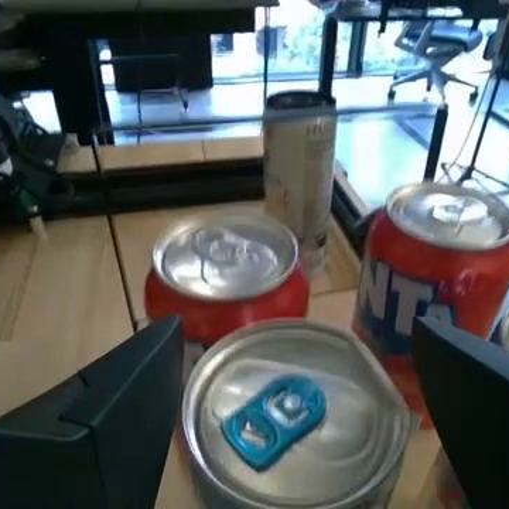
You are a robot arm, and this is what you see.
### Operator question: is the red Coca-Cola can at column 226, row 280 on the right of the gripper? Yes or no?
no

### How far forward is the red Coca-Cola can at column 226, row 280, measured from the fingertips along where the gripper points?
Roughly 2.1 in.

